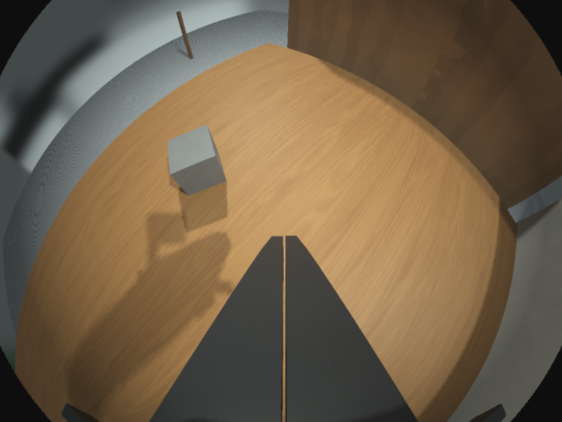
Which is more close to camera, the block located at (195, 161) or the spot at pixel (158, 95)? the block located at (195, 161)
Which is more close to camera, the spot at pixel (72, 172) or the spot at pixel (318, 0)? the spot at pixel (318, 0)
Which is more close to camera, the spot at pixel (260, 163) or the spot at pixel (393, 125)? the spot at pixel (260, 163)
